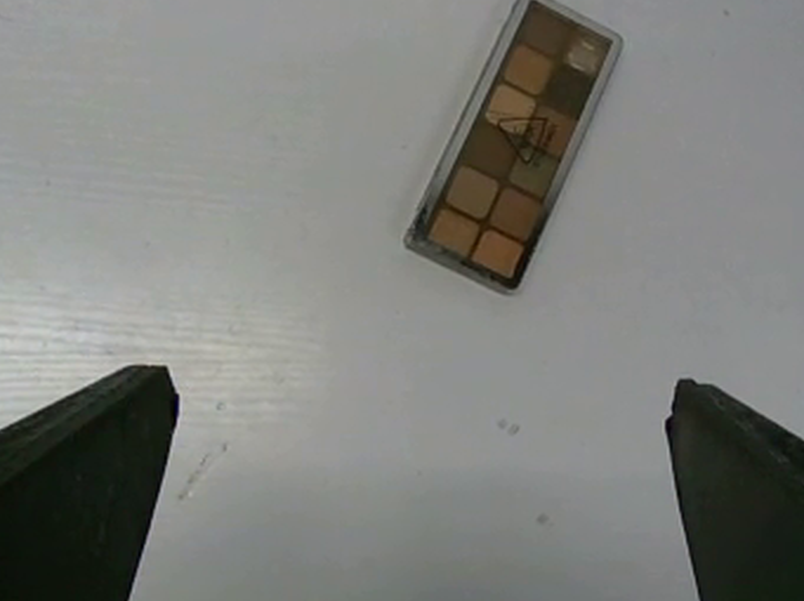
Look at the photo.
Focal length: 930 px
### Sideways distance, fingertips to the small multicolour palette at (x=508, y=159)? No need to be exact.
For the small multicolour palette at (x=508, y=159): 3 cm to the right.

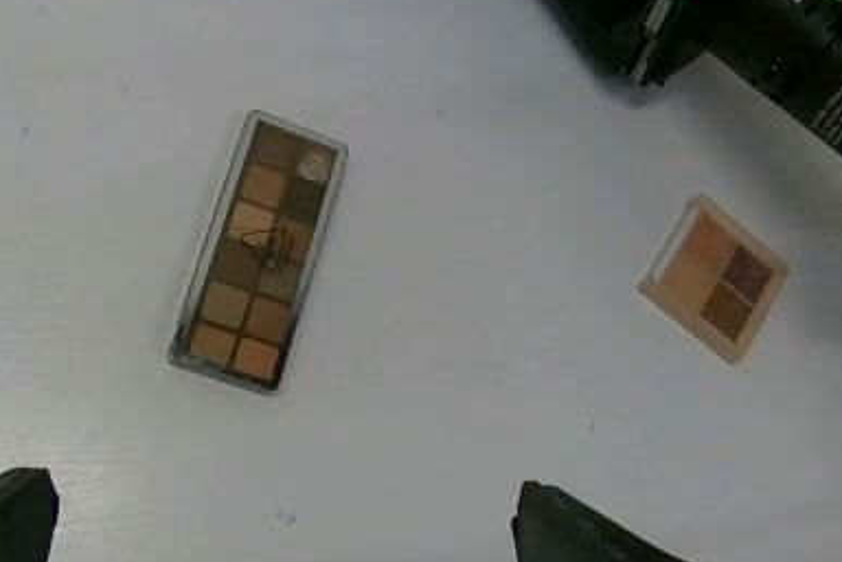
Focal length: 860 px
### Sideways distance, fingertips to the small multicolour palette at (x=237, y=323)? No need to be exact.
For the small multicolour palette at (x=237, y=323): 3 cm to the left.

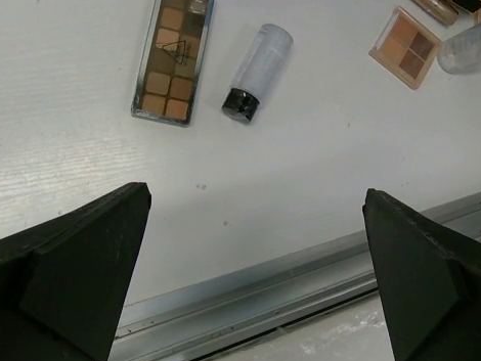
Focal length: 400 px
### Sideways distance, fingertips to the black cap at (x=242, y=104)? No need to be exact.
For the black cap at (x=242, y=104): 2 cm to the left.

